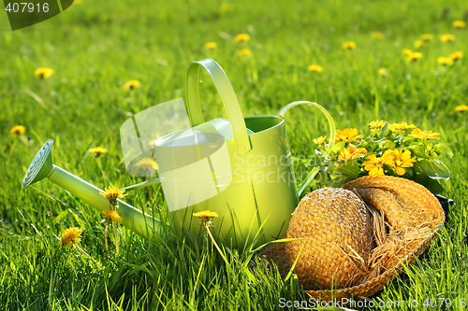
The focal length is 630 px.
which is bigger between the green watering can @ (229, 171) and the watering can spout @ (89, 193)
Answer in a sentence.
That would be the green watering can.
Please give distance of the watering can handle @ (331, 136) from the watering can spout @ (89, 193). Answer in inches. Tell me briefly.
About 13.2 inches, straight-line.
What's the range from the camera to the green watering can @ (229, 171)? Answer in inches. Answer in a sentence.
The green watering can @ (229, 171) sits about 30.9 inches away.
